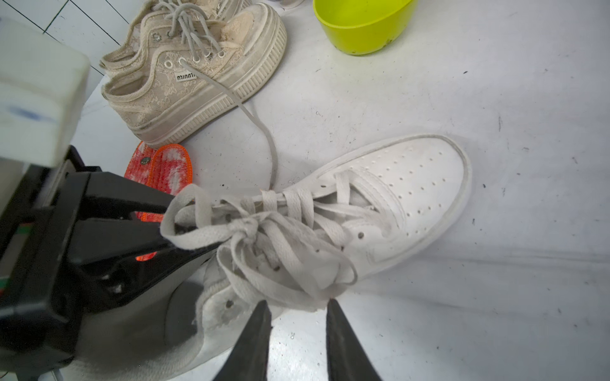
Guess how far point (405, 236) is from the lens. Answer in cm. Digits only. 14.3
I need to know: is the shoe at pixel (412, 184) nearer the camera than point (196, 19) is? yes
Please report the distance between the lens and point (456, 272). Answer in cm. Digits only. 16.2
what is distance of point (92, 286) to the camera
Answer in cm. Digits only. 10.9
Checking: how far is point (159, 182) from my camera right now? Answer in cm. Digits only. 29.5
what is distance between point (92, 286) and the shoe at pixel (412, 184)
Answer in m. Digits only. 0.195
